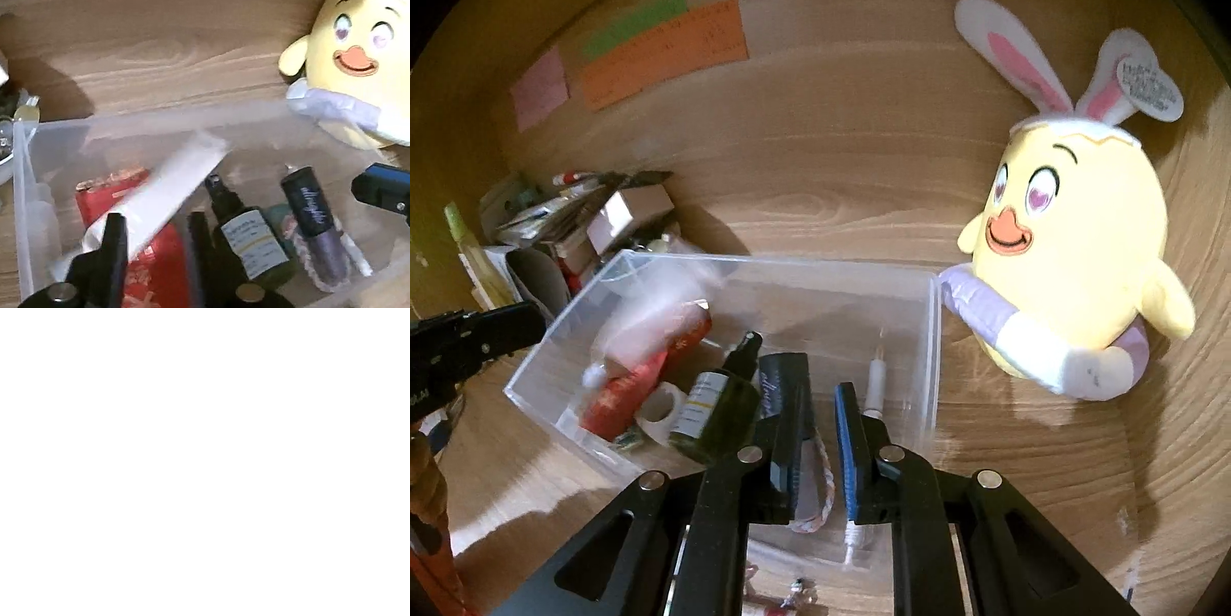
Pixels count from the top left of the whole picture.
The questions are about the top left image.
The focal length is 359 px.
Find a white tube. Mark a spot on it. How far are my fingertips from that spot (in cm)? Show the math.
Where the fingertips would meet: at (156, 226), depth ≈ 13.1 cm
White tube: at (158, 199), depth ≈ 22.4 cm
Ahead = object depth − fingertip depth = 22.4 − 13.1 = 9.3 cm
Right of the fingertips ≈ 0.1 cm
Down from the fingertips ≈ 0.7 cm
Total distance = √(ahead² + right² + down²) = √(9.3² + 0.1² + 0.7²) = 9.3 cm
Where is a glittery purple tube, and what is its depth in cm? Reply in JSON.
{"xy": [317, 228], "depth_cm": 21.9}
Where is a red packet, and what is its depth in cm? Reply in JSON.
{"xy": [151, 281], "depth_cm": 18.9}
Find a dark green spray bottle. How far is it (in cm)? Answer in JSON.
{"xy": [248, 234], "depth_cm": 21.3}
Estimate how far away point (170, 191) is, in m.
0.23
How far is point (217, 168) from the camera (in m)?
0.30
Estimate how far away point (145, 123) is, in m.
0.24
